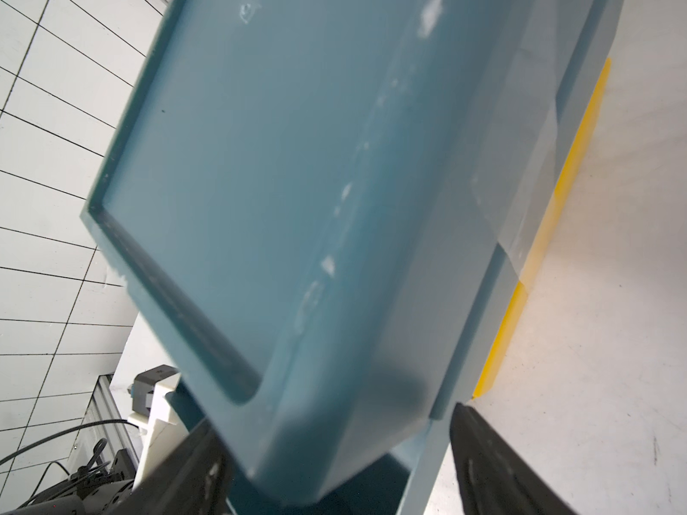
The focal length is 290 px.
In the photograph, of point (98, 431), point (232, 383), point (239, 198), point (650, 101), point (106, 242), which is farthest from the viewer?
point (98, 431)

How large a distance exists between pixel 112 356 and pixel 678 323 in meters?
0.88

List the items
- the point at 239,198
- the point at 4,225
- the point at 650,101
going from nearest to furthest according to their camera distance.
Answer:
the point at 239,198
the point at 650,101
the point at 4,225

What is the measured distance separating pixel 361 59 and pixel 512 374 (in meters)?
0.23

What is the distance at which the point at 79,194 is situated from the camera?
1.722ft

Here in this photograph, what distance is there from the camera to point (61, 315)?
1.834 feet

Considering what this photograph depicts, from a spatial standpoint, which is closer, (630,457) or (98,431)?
(630,457)

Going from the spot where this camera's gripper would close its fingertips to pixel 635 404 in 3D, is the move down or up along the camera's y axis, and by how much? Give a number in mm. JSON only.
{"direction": "down", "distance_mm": 35}

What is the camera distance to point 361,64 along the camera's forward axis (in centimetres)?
6.8

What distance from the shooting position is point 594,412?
188 mm

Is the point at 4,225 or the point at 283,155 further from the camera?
the point at 4,225

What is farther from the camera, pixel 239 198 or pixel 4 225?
pixel 4 225

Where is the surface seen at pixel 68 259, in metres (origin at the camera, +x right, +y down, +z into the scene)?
(-0.515, 0.003, 0.540)

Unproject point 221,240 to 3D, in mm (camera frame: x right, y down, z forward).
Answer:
(-37, -5, 87)

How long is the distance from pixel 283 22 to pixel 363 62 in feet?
0.15

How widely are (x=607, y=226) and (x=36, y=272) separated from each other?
0.80m

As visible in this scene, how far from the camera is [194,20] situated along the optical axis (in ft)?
0.44

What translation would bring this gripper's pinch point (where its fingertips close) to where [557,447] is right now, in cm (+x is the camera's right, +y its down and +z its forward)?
(14.4, 6.9, 9.8)

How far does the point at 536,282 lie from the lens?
0.22 meters

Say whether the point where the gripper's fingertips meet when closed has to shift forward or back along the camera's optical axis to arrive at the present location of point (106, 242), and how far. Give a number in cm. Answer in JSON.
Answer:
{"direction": "forward", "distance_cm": 2.8}

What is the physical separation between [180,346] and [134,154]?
11.1cm

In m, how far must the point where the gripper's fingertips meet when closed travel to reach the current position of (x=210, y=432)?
0.04

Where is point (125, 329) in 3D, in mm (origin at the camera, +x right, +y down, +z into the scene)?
(-488, 151, 646)

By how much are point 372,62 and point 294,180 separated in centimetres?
3.1

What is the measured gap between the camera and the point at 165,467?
0.219ft

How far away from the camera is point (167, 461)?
6.8cm

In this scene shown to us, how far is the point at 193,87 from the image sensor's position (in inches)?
4.74
